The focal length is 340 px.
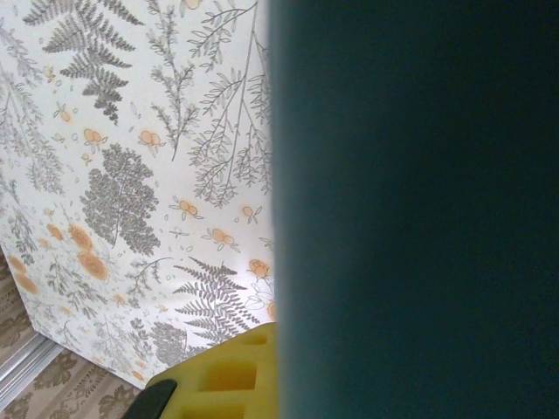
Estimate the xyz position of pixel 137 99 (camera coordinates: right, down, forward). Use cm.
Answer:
(-10.3, -7.8, 24.1)

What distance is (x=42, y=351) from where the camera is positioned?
613 millimetres

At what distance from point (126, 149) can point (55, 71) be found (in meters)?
0.075

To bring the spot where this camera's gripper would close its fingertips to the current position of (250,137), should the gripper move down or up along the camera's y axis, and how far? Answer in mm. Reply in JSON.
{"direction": "up", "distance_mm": 83}

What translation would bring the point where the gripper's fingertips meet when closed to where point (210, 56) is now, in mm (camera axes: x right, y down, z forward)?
(-44, -128, 112)

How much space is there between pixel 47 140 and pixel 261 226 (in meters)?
0.209

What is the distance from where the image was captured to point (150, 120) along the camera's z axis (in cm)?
24.7

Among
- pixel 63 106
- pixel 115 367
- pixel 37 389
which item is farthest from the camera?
pixel 37 389

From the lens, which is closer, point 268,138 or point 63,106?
point 268,138

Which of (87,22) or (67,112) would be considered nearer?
(87,22)

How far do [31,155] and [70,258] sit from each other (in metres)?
0.137

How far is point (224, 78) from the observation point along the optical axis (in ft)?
0.688

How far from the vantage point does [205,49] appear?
8.03 inches

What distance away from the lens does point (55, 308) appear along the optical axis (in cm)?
49.9

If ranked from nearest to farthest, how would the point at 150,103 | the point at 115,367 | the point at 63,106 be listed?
the point at 150,103 < the point at 63,106 < the point at 115,367

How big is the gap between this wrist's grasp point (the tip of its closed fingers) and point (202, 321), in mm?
305

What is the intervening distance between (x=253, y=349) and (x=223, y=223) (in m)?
0.209

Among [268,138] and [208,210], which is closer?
[268,138]

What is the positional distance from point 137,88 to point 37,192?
0.203m

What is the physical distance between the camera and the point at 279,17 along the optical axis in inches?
6.74

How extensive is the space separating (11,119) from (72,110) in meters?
0.081

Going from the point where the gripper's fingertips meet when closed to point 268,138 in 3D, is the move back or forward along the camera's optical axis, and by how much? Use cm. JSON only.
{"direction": "forward", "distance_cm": 12.8}

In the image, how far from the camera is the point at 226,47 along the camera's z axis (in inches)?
7.82

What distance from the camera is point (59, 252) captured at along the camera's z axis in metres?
0.403

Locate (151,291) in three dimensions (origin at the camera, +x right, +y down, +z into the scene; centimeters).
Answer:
(-14.4, 9.0, 37.5)

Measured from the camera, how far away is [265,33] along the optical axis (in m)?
0.186

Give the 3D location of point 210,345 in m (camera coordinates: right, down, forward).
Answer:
(-0.083, 0.158, 0.395)
